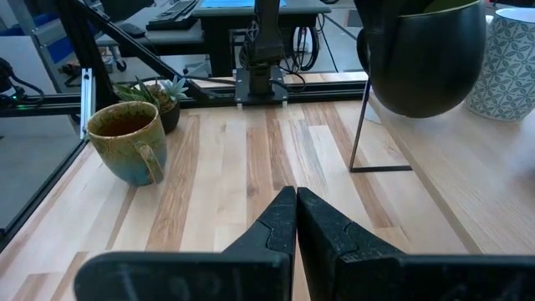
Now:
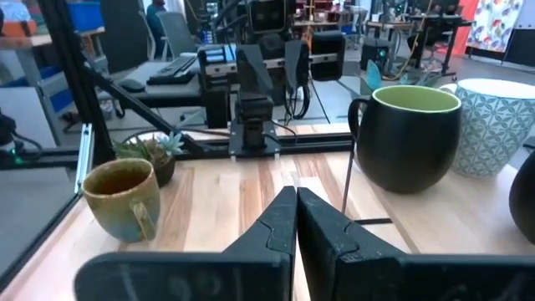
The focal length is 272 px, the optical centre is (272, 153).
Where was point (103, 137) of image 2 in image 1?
[104, 82]
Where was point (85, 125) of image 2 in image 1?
[85, 70]
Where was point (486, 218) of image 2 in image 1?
[510, 160]
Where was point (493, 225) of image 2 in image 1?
[517, 166]
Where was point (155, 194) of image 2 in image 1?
[162, 138]
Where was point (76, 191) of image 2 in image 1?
[82, 137]
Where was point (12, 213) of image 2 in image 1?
[25, 164]
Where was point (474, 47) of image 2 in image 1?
out of view
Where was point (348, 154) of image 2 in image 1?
[359, 103]
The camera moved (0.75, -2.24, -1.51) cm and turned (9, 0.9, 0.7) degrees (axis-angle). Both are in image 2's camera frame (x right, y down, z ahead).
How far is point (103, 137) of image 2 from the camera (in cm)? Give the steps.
In image 1: (104, 82)
Lens distortion: small
Without the rotation = (104, 82) rotated by (-9, -0.9, -0.7) degrees = (102, 128)
Parallax in y = 128 − 137 = -9 px, too small to triangulate
Depth by eye ≈ 66.8 cm
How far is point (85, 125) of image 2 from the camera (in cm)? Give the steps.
In image 1: (85, 70)
Lens distortion: small
Without the rotation = (85, 70) rotated by (-9, -0.9, -0.7) degrees = (84, 117)
Parallax in y = 117 − 125 = -8 px, too small to triangulate
Depth by eye ≈ 64.8 cm
